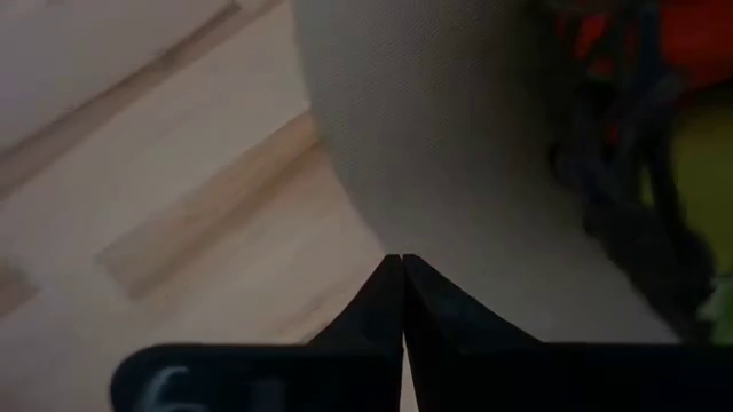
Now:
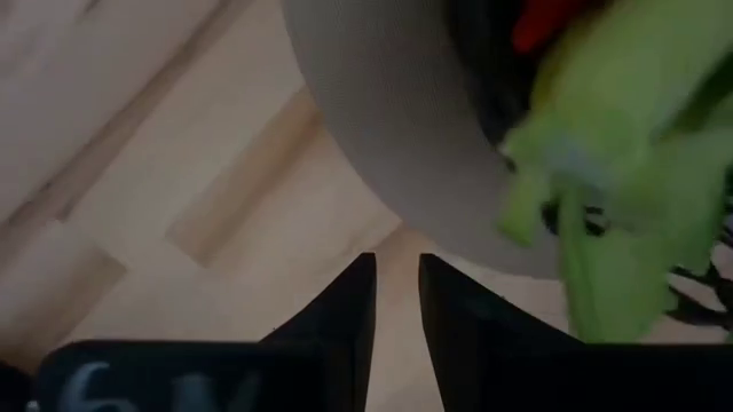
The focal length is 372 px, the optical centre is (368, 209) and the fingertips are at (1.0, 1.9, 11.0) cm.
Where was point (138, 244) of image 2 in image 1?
[60, 263]
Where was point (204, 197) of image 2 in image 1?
[153, 223]
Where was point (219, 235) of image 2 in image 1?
[161, 270]
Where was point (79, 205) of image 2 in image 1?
[4, 203]
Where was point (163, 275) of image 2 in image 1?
[82, 305]
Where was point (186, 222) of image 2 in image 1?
[124, 249]
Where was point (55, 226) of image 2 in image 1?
out of view
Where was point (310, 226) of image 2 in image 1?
[270, 277]
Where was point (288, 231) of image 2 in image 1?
[242, 279]
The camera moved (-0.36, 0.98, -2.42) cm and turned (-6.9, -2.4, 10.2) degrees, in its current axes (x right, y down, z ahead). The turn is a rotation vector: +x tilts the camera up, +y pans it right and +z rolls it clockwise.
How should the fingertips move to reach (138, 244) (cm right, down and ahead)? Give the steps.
In image 1: (60, 263)
Lens distortion: small
With the camera's turn undone = (60, 263) rotated by (6.9, 2.4, -10.2) degrees = (100, 267)
Shift in x = 100 − 138 = -38 px
Pixels from centre = 100 − 368 = -268 px
Depth = (focal length × move right − pixels from centre × move ahead) / shift = (372 × (-0.36) − (-268) × (-2.42)) / (-38) = (-133.92 − 648.56) / (-38) = -782.48 / (-38) = 20.6 cm
Right of the camera ≈ -12.9 cm
Down from the camera ≈ 2.0 cm
From the fingertips = (right, down, depth) − fingertips = (-12.9, 2.0, 20.6) − (1.0, 1.9, 11.0) = (-13.9, 0.1, 9.6) cm
Is that point where the fingertips would close? no
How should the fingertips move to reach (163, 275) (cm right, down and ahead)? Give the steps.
In image 1: (82, 305)
Lens distortion: small
With the camera's turn undone = (82, 305) rotated by (6.9, 2.4, -10.2) degrees = (130, 301)
Shift in x = 130 − 163 = -33 px
Pixels from centre = 130 − 368 = -238 px
Depth = (focal length × move right − pixels from centre × move ahead) / shift = (372 × (-0.36) − (-238) × (-2.42)) / (-33) = (-133.92 − 575.96) / (-33) = -709.88 / (-33) = 21.5 cm
Right of the camera ≈ -12.0 cm
Down from the camera ≈ 3.8 cm
From the fingertips = (right, down, depth) − fingertips = (-12.0, 3.8, 21.5) − (1.0, 1.9, 11.0) = (-13.0, 1.9, 10.5) cm
Is that point where the fingertips would close? no
